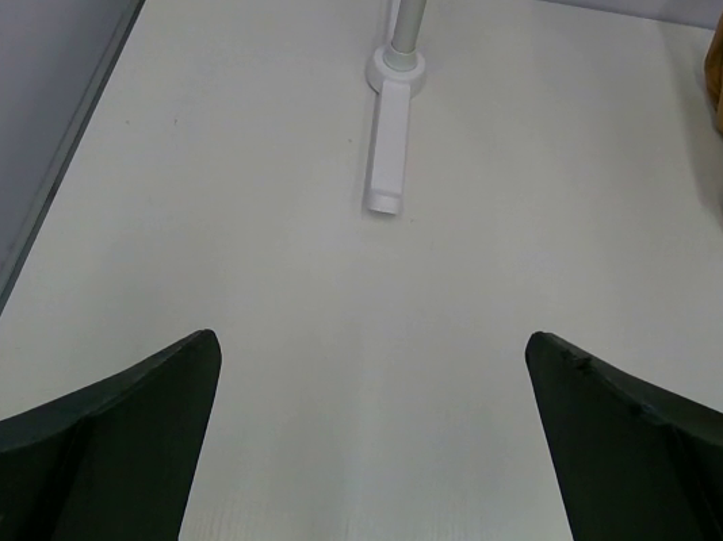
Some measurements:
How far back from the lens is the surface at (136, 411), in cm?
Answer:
About 10.0 centimeters
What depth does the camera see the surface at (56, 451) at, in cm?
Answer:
About 7.6 centimeters
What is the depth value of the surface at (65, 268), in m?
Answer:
About 0.438 meters
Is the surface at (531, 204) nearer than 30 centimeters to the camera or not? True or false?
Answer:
False
